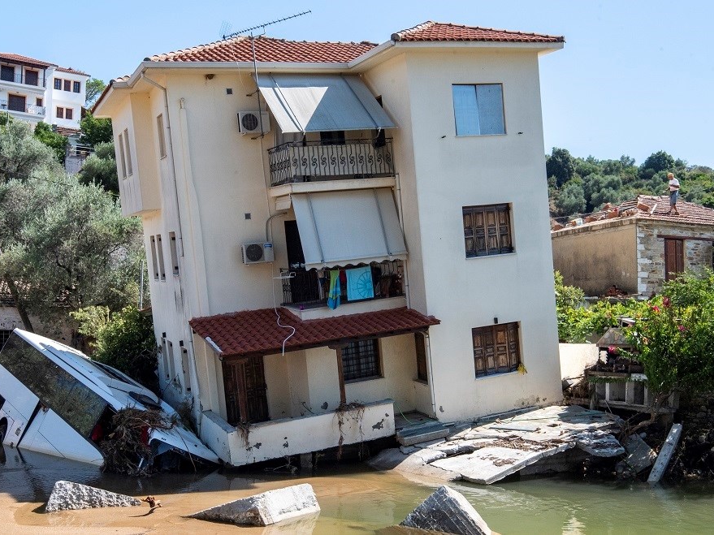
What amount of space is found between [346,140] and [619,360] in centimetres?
837

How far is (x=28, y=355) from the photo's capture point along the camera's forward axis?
21.3m

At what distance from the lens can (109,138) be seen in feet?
211

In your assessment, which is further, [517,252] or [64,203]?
[64,203]

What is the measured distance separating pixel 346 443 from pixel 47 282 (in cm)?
1744

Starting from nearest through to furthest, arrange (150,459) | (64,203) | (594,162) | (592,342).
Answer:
1. (150,459)
2. (592,342)
3. (64,203)
4. (594,162)

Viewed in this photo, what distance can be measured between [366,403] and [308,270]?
3497mm

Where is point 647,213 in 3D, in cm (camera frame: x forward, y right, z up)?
(2701, 939, 173)

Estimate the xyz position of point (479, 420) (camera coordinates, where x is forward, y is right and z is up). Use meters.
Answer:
(19.98, 2.90, -3.63)

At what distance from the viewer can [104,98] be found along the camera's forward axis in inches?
882

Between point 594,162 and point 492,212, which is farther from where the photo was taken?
point 594,162

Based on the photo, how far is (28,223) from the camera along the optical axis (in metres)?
38.0

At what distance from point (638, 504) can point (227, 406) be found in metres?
9.69

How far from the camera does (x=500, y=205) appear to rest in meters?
20.5

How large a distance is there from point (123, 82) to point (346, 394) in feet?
30.6

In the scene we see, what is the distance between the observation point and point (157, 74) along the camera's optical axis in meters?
19.5

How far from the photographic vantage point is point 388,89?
66.3ft

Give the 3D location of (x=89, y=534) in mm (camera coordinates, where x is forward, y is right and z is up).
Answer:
(12828, -3967, -3974)

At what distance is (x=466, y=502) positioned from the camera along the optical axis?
44.3 ft

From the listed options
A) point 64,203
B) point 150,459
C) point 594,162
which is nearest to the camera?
point 150,459

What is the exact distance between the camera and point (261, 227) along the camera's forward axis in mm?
20412

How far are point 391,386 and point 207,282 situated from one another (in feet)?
16.9

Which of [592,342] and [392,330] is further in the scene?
[592,342]
